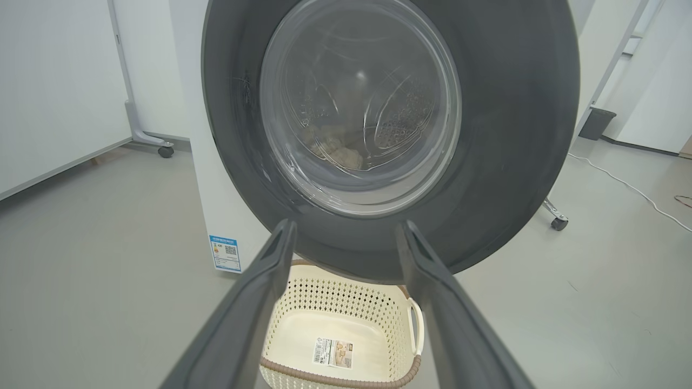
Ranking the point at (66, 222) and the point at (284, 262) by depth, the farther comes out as the point at (66, 222).
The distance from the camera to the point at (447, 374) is 5.9cm.
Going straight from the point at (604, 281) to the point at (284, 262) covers 116.5cm.
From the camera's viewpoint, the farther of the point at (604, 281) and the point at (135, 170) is the point at (135, 170).
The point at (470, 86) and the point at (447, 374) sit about 26.4cm from each other.
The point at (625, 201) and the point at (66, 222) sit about 253.9cm from each other.
